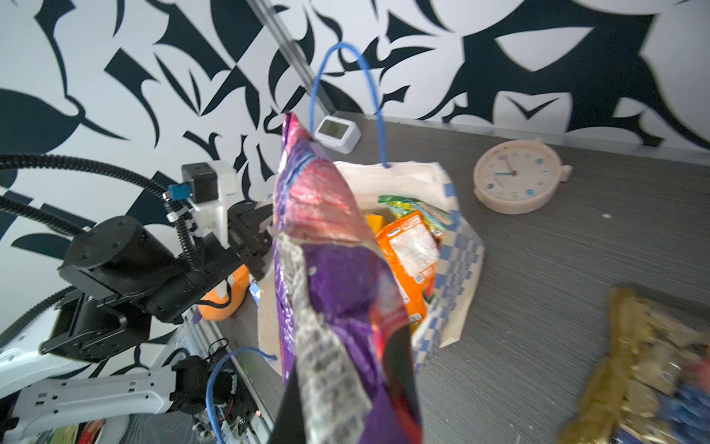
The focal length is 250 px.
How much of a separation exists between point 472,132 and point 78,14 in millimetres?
806

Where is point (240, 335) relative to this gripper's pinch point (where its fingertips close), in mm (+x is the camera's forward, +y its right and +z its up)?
(541, -251, -216)

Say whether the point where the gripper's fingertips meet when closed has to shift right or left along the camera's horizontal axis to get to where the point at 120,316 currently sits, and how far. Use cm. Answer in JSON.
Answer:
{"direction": "left", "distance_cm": 24.8}

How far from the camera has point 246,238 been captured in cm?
30.1

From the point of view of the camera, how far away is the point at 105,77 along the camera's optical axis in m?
0.507

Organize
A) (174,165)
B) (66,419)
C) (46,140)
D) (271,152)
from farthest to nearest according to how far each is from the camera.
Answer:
(271,152) > (174,165) > (46,140) > (66,419)

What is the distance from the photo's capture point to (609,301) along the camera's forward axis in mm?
330

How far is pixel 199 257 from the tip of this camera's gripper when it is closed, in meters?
0.262

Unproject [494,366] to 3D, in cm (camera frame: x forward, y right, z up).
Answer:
(36.6, 23.0, -19.6)

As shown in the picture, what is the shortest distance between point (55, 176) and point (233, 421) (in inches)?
23.59

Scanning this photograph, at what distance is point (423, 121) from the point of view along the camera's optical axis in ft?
2.153

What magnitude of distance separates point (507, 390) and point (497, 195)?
283 millimetres

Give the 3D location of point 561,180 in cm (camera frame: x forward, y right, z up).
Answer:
(41.4, 37.2, 6.9)

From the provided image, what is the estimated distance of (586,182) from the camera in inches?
15.89

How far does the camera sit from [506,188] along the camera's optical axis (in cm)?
43.5

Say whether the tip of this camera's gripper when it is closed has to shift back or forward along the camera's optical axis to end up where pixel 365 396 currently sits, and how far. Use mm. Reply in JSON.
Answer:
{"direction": "back", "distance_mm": 42}

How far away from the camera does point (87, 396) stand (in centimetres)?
38.8

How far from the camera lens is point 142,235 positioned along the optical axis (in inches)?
9.98

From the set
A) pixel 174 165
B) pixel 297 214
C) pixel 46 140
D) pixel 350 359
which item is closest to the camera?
pixel 350 359

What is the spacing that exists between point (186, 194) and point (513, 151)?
522 mm

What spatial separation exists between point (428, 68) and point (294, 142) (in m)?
0.556

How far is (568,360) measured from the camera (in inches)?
13.06

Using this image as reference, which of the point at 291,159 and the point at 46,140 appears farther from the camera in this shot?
the point at 46,140

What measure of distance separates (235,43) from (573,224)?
81.2cm

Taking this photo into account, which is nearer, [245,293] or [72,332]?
[72,332]

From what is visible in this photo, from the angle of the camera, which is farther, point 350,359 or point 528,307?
point 528,307

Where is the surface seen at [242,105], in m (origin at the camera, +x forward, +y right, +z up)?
(0.703, -0.275, 0.315)
